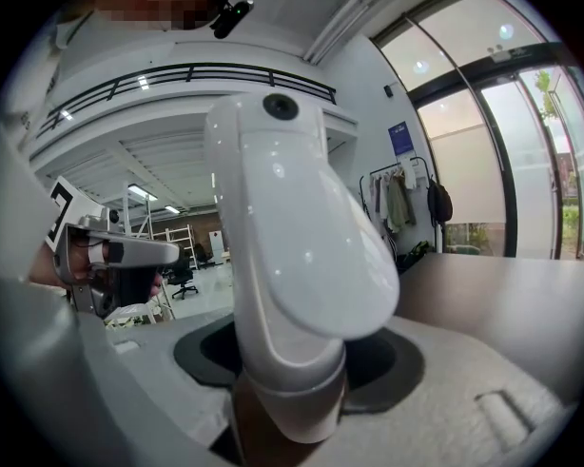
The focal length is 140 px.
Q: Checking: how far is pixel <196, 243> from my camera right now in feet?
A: Relative to the camera, pixel <196, 243> sits at a depth of 17 feet.
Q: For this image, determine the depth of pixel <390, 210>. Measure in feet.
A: The scene depth at pixel <390, 210> is 5 feet.
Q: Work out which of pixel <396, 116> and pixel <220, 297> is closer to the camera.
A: In this photo, of pixel <396, 116> and pixel <220, 297>, the one closer to the camera is pixel <396, 116>.
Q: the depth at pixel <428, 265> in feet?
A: The range from the camera to pixel <428, 265> is 1 foot.
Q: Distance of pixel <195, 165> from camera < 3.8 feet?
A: no
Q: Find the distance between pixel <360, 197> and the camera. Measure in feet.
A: From the viewpoint of this photo, pixel <360, 197> is 8 feet away.
